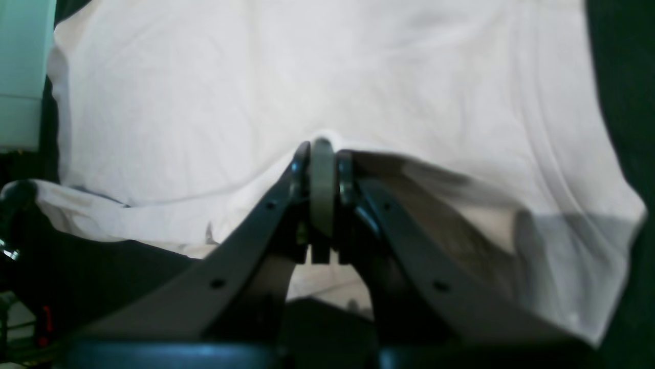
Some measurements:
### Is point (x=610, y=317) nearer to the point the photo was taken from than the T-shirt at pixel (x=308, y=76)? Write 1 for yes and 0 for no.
1

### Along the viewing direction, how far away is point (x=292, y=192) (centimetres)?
9 cm or so.

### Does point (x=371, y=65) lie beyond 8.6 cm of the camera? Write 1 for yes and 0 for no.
1

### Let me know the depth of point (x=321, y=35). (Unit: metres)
0.20 m, roughly.

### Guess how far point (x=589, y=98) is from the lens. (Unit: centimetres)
13 cm.

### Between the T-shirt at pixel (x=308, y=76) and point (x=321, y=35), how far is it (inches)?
I get 1 in.

